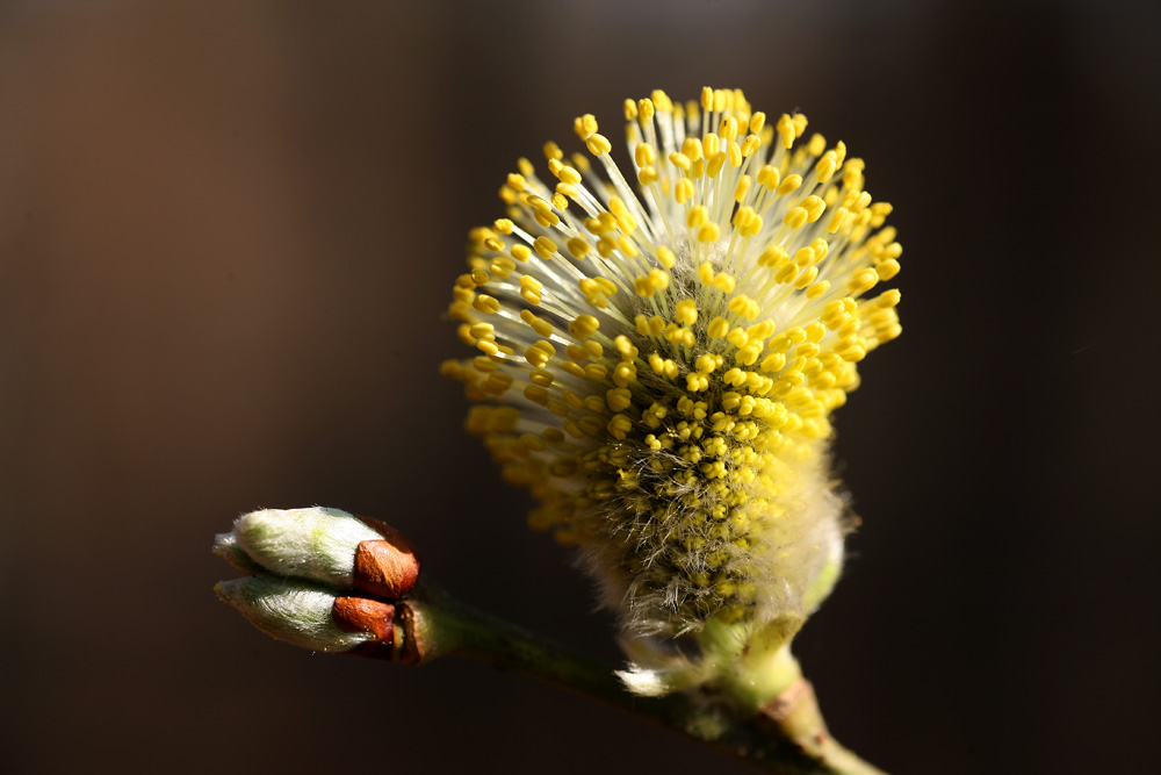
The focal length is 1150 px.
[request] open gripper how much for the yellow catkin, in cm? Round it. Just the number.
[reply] 2
